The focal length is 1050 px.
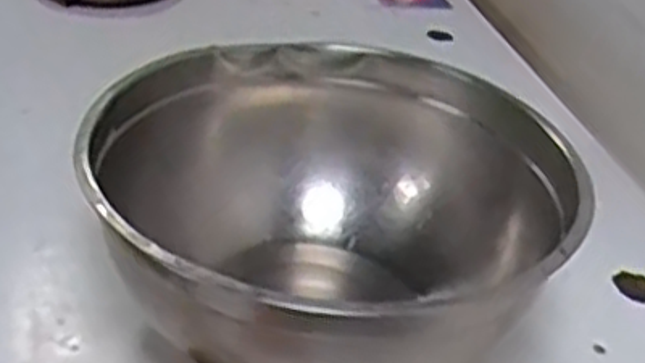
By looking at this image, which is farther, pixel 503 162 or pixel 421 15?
pixel 421 15

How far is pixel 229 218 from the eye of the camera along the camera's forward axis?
0.834m

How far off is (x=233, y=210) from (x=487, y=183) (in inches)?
7.84

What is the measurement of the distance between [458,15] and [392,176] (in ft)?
2.028

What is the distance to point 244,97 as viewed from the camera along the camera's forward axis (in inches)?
32.79

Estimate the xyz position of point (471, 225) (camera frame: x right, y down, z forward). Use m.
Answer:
(0.117, 0.034, 0.839)

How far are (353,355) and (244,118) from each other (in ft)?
0.853

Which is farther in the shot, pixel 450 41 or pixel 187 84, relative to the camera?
pixel 450 41

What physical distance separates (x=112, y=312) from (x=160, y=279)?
0.310 feet

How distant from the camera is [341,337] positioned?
605 millimetres

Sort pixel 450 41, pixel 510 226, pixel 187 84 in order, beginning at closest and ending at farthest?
1. pixel 510 226
2. pixel 187 84
3. pixel 450 41

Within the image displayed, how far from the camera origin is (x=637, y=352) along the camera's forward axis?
820mm

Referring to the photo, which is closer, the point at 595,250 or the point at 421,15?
the point at 595,250

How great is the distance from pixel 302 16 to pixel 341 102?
0.506m

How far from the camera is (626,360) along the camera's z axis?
0.812m

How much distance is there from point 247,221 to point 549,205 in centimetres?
23.5

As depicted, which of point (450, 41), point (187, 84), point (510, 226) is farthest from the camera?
point (450, 41)

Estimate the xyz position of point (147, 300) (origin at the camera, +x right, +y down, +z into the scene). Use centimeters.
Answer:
(-11.5, 7.9, 69.0)

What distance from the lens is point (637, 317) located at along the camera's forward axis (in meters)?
0.856

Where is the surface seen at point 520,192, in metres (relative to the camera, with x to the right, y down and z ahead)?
(0.139, 0.008, 0.757)

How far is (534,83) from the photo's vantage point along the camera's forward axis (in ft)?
4.218

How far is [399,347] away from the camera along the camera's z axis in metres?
0.615

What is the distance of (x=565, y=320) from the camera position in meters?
0.830
